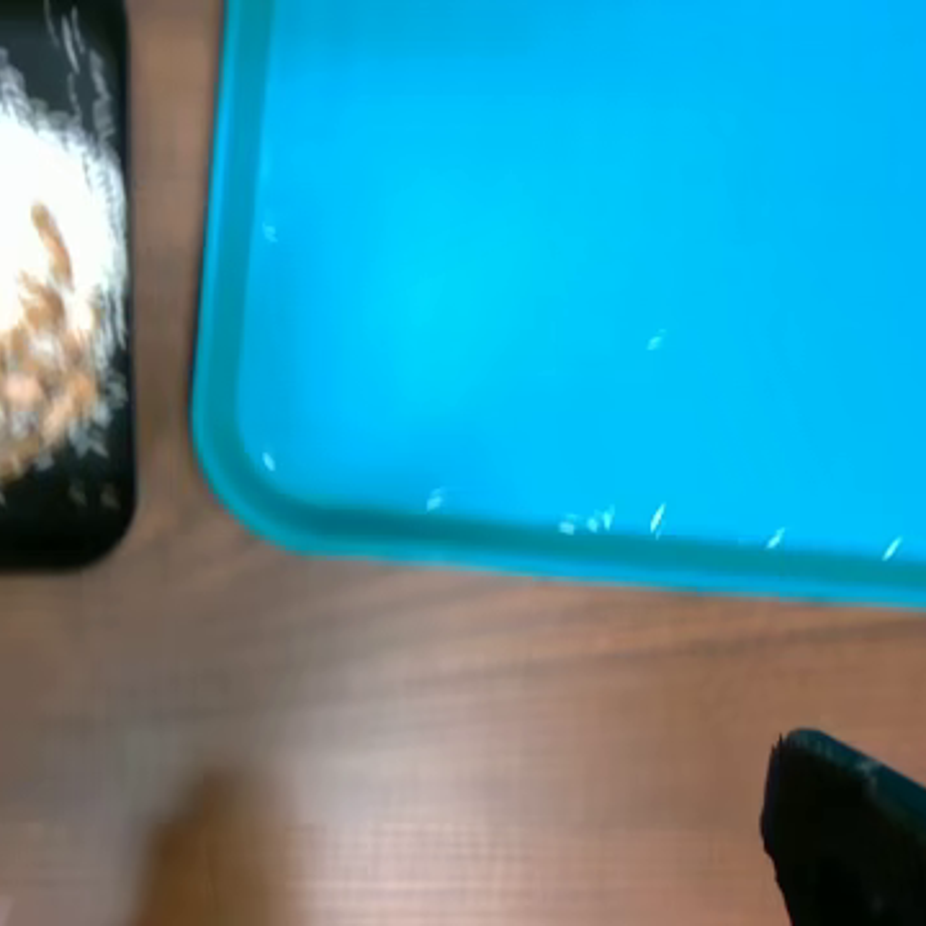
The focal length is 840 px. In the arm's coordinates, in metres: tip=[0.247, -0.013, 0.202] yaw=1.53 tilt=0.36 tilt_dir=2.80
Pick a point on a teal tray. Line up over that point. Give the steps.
Teal tray: at (695, 281)
Where the gripper would land: (301, 494)
Gap right in the image ≈ 0.143 m
Gap up in the image ≈ 0.078 m
Image right, in the arm's axes = (cos(yaw), sin(yaw)) = (cos(1.53), sin(1.53)) = (0.041, 0.999)
Image up, in the arm's axes = (-sin(yaw), cos(yaw)) = (-0.999, 0.041)
Move = gap right · image right + gap up · image up = 0.143 · (0.041, 0.999) + 0.078 · (-0.999, 0.041) = (-0.072, 0.146) m
Target = tip + move = (0.247, -0.013) + (-0.072, 0.146) = (0.175, 0.133) m
Distance to move = √((-0.072)² + 0.146²) = 0.163 m
Already lined up (within 0.02 m)? 0.163 ≥ 0.02, so no
